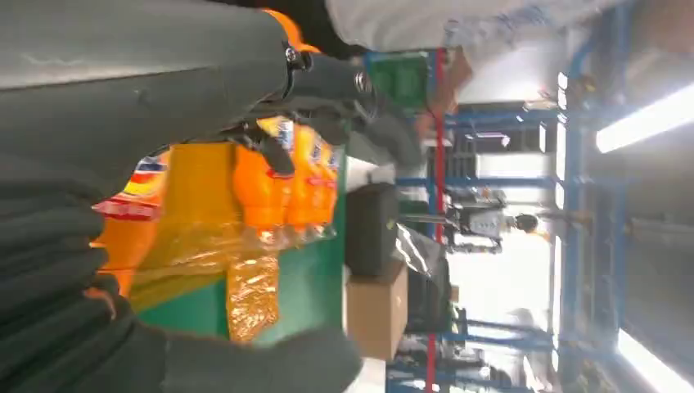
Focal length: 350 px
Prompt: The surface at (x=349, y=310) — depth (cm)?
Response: 95.6 cm

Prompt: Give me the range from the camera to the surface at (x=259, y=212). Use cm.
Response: 47.4 cm

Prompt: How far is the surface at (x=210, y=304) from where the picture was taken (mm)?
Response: 435 mm

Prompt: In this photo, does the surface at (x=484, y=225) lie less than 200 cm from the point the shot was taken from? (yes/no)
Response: No

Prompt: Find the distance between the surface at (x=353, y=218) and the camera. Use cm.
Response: 90.9 cm

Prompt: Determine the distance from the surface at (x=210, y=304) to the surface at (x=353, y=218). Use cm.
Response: 51.5 cm

